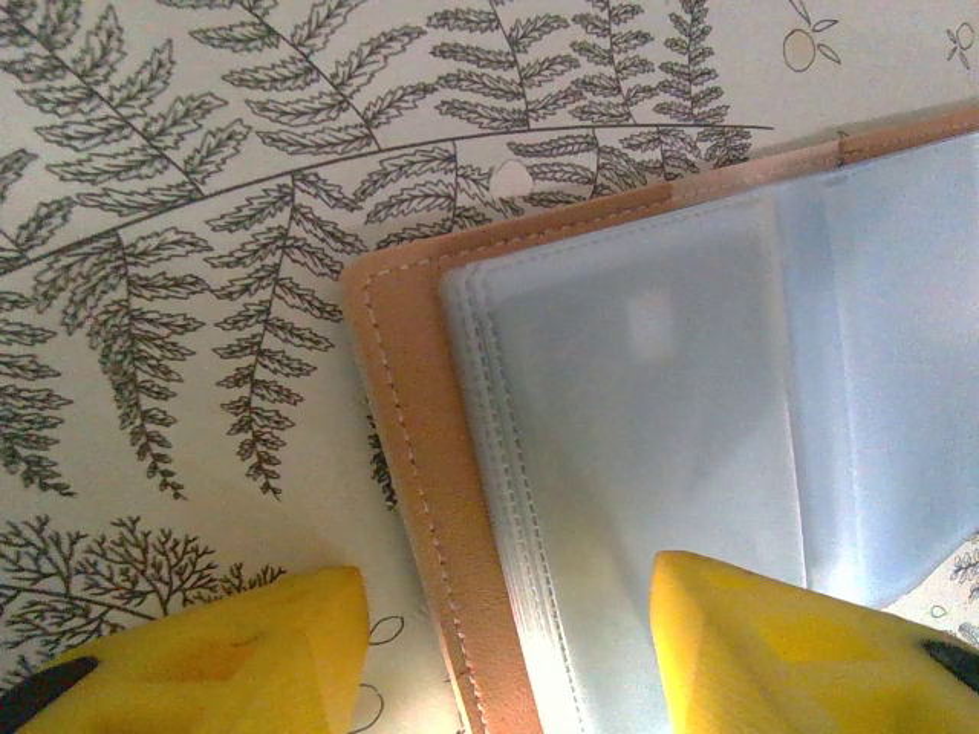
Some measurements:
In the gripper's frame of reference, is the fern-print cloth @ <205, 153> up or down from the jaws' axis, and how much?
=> up by 63 mm
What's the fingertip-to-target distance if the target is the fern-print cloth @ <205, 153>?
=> approximately 76 mm
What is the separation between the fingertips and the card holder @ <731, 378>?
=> approximately 53 mm
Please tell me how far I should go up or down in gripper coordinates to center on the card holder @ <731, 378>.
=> up by 24 mm
